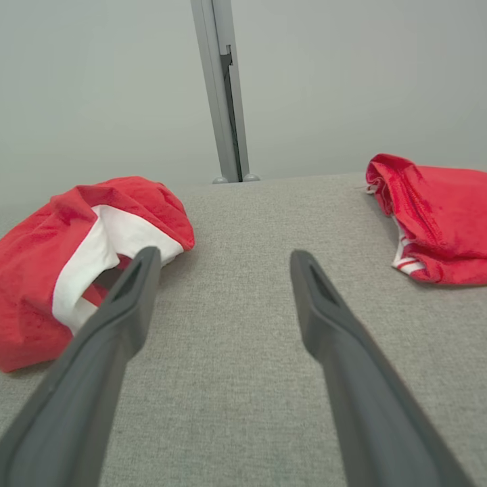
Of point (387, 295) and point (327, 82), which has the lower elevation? Point (387, 295).
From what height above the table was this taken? 0.193 m.
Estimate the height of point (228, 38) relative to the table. 0.118 m.
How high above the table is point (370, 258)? 0.000 m.
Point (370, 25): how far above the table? 0.109 m.
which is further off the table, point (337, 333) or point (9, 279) Point (337, 333).
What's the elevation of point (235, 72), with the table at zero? 0.061 m.
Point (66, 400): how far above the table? 0.138 m.
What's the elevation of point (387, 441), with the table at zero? 0.128 m.
